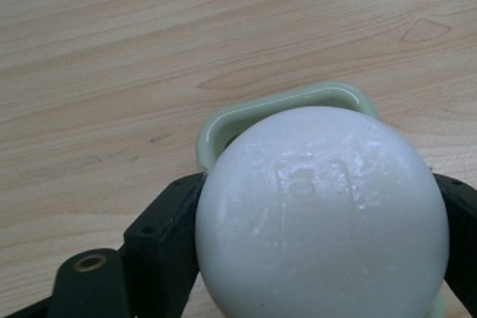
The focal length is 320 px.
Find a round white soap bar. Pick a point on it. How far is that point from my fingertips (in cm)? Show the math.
Where the fingertips would meet: at (307, 196), depth ≈ 11.4 cm
Round white soap bar: at (321, 219), depth ≈ 7.1 cm
Ahead = object depth − fingertip depth = 7.1 − 11.4 = -4.3 cm
Right of the fingertips ≈ 0.0 cm
Down from the fingertips ≈ 0.3 cm
Total distance = √(ahead² + right² + down²) = √((-4.3)² + 0.0² + 0.3²) = 4.3 cm
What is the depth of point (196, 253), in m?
0.082
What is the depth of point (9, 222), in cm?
17.3
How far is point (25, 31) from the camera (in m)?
0.203
